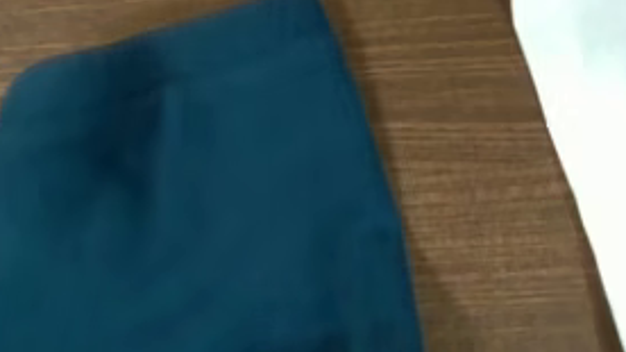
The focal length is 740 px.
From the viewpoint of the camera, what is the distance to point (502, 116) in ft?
0.840

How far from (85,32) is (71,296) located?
9.7cm

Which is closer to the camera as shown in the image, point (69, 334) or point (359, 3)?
point (69, 334)

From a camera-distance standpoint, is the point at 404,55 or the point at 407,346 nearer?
the point at 407,346

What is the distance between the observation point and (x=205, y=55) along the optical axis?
263 mm

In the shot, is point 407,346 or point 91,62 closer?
point 407,346

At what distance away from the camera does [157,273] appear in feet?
0.811

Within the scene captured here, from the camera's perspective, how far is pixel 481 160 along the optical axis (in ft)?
0.830

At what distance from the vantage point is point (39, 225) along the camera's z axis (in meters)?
0.248

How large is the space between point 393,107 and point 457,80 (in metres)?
0.023

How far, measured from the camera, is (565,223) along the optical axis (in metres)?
0.247

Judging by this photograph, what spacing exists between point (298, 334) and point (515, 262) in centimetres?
7.5

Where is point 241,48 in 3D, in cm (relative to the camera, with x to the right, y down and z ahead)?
(-2.6, -4.4, 26.3)

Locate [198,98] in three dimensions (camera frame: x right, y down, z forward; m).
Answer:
(-0.041, -0.027, 0.260)

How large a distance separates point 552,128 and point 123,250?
149 mm

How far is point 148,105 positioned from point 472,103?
0.366ft

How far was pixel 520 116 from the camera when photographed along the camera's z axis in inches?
10.08

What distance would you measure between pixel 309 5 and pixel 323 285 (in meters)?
0.098

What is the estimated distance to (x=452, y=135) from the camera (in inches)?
10.05

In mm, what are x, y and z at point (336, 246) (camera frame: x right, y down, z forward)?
(8, 24, 247)

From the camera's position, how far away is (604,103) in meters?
0.248
